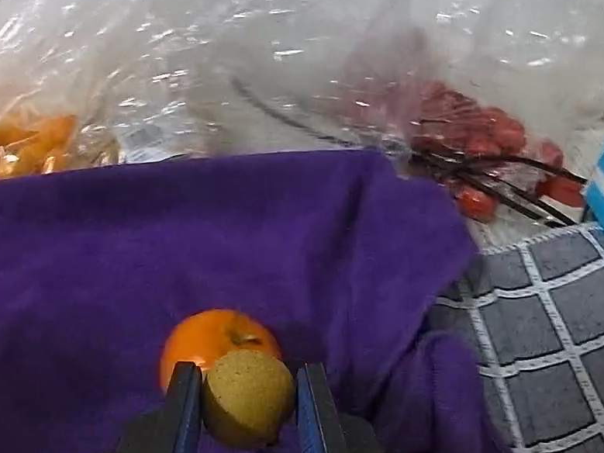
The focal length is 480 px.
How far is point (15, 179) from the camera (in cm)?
27.6
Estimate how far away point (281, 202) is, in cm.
25.2
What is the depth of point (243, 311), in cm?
21.7
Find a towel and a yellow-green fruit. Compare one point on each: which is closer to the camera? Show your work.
Towel: pixel (39, 297), depth ≈ 24.2 cm
Yellow-green fruit: pixel (250, 392), depth ≈ 10.7 cm
Comparison: 10.7 < 24.2
Closer to the camera: yellow-green fruit
